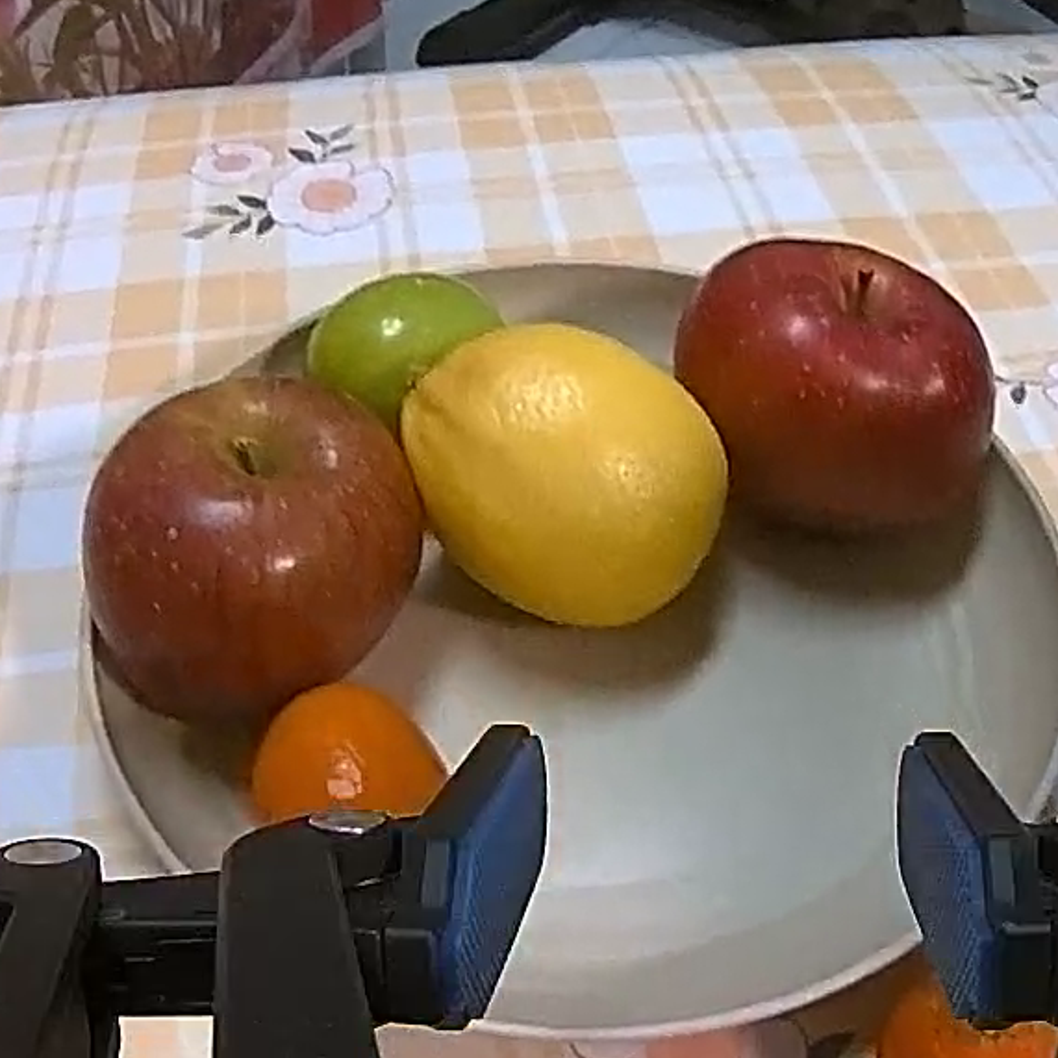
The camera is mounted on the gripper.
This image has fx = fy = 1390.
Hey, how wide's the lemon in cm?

6.3 centimeters

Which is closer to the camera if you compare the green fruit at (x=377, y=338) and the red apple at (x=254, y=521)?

the red apple

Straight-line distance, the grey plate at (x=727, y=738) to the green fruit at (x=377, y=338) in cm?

10.8 centimeters

